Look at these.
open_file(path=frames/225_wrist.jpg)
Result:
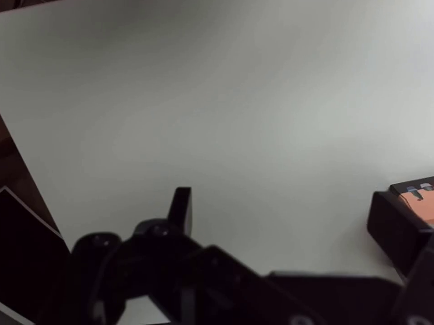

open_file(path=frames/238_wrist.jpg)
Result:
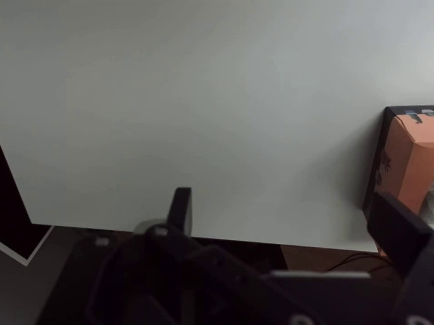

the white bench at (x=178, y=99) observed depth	58.8 centimeters
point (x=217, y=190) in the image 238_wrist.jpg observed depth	70.0 centimeters
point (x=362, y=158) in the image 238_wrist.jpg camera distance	62.4 centimeters
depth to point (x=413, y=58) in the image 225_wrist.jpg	56.4 centimeters
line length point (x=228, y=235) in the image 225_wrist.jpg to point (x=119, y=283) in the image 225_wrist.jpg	65.6 centimeters
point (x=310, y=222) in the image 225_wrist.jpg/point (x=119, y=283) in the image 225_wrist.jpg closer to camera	Point (x=119, y=283) in the image 225_wrist.jpg
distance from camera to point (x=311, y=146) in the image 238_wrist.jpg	61.8 centimeters
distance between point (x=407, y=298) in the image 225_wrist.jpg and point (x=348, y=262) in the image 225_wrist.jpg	78.5 centimeters
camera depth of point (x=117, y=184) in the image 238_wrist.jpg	71.3 centimeters
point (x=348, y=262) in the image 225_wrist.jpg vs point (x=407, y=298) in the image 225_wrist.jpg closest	Point (x=407, y=298) in the image 225_wrist.jpg
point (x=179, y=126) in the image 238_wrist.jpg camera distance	61.9 centimeters
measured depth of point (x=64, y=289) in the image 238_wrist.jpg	8.6 centimeters
